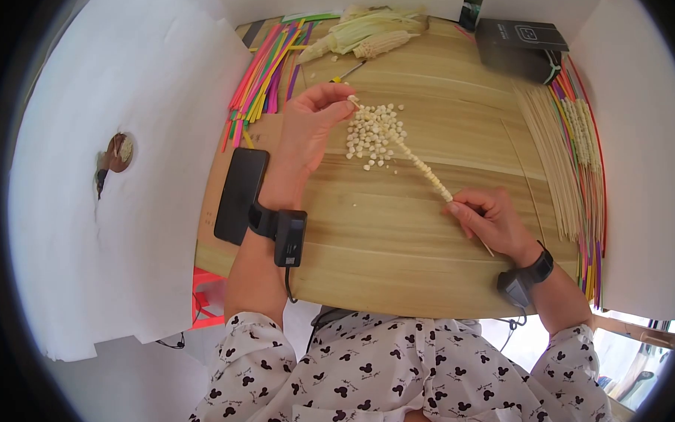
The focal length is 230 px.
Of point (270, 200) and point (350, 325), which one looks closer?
point (270, 200)

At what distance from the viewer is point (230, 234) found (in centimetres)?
36.9

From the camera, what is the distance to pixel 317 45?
0.353m

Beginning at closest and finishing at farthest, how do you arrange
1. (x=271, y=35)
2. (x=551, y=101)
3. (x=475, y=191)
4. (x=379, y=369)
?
1. (x=379, y=369)
2. (x=475, y=191)
3. (x=551, y=101)
4. (x=271, y=35)

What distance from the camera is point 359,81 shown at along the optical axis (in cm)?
35.3

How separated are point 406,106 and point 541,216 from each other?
29.7 centimetres

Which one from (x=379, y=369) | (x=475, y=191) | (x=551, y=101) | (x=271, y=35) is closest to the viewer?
(x=379, y=369)

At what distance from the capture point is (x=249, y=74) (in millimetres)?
388

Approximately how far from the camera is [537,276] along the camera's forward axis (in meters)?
0.215

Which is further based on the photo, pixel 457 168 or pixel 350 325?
pixel 350 325

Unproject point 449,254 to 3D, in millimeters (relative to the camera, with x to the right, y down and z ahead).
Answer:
(156, 63, 291)

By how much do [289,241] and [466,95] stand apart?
1.209 ft

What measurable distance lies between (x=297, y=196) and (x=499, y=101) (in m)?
0.386

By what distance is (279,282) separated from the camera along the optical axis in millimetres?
295

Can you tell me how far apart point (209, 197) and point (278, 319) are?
0.247 m

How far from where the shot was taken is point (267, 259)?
281 mm

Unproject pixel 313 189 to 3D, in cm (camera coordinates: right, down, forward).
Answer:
(-3.8, -3.4, 35.1)

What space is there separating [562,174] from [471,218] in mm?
247

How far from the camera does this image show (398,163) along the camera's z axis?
1.067ft

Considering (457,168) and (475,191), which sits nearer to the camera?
(475,191)

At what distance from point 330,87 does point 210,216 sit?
0.299 meters

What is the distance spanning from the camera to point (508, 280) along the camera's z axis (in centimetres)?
23.6

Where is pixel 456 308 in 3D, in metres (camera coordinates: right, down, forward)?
(0.171, 0.145, 0.282)
